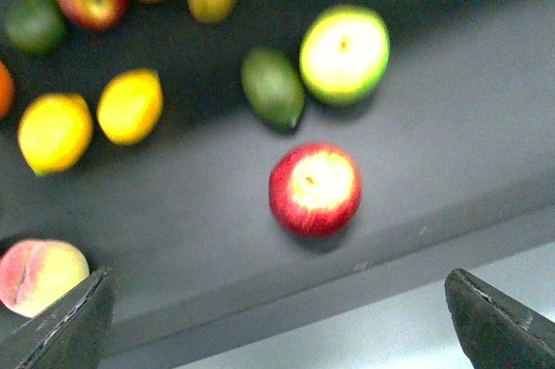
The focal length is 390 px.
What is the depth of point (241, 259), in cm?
36.1
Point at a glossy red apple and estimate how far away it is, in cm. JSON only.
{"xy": [315, 189], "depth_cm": 31.5}
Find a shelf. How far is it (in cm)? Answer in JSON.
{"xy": [179, 212], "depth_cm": 39.3}
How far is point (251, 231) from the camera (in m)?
0.37
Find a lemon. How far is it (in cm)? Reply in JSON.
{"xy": [129, 106], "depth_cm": 39.4}
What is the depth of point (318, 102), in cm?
38.1
